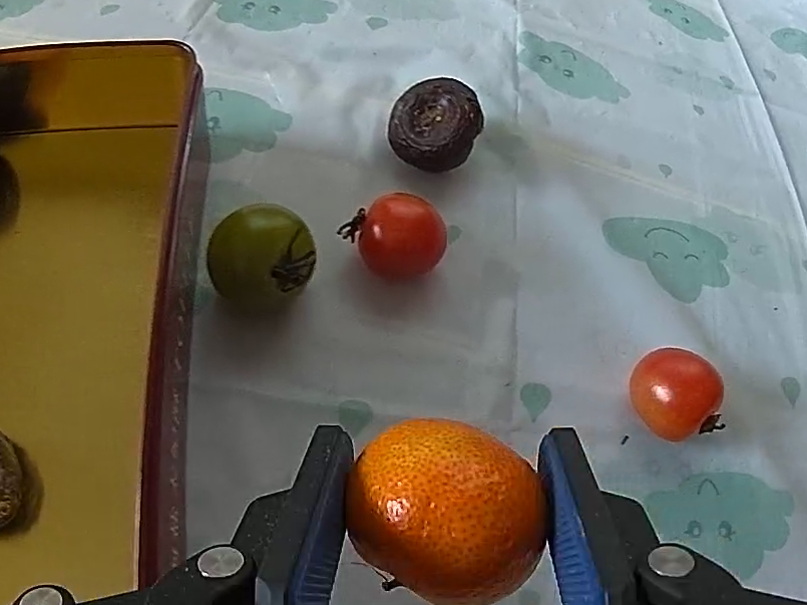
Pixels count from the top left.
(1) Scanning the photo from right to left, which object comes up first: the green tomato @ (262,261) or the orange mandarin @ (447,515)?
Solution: the orange mandarin
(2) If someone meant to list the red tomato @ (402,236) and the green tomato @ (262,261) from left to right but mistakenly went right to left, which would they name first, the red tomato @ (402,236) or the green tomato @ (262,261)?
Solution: the red tomato
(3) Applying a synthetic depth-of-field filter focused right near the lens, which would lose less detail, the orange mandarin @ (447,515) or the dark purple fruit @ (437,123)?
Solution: the orange mandarin
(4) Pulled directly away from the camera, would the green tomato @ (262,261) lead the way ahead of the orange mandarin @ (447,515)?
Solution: yes
